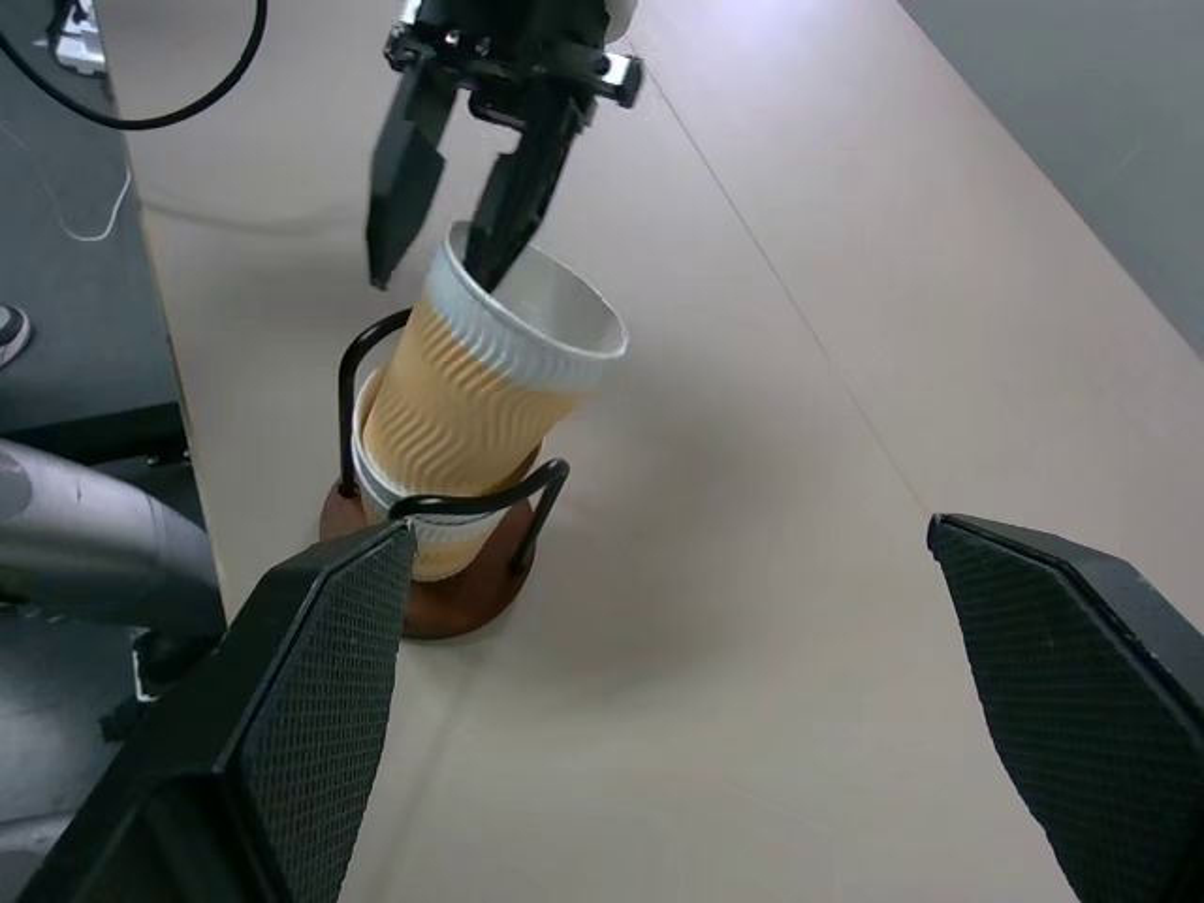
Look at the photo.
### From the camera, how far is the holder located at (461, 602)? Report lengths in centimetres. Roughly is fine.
35 cm.

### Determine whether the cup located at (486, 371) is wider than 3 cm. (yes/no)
Yes.

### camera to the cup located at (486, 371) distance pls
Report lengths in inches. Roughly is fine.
9 in.

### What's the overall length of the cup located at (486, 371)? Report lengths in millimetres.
94 mm.

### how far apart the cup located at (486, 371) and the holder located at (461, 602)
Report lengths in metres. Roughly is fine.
0.15 m.

